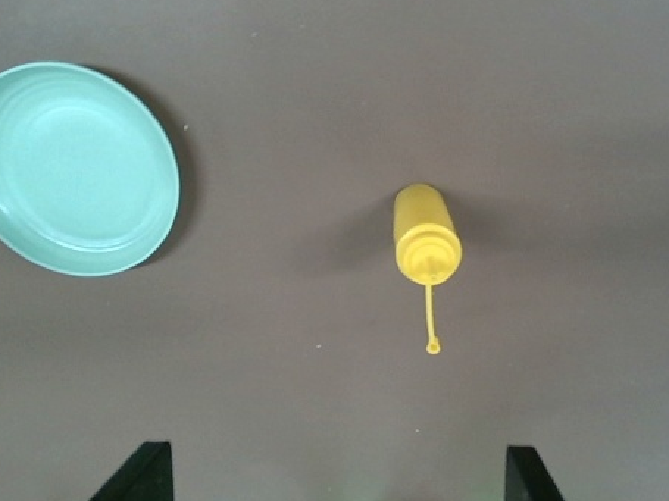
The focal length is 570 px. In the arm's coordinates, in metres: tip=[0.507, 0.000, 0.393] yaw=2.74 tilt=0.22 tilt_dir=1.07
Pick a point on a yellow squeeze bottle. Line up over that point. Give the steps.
Yellow squeeze bottle: at (428, 251)
Spot straight below the gripper: (374, 177)
Gap right in the image ≈ 0.042 m
Gap up in the image ≈ -0.024 m
Image right, in the arm's axes = (cos(yaw), sin(yaw)) = (cos(2.74), sin(2.74)) = (-0.920, 0.391)
Image up, in the arm's axes = (-sin(yaw), cos(yaw)) = (-0.391, -0.920)
Move = gap right * image right + gap up * image up = 0.042 * (-0.920, 0.391) + (-0.024) * (-0.391, -0.920) = (-0.029, 0.039) m
Target = tip + move = (0.507, 0.000) + (-0.029, 0.039) = (0.478, 0.039) m
Length of the move = sqrt((-0.029)^2 + 0.039^2) = 0.049 m
Lined up before the move (within 0.02 m)? 0.049 >= 0.02, so no
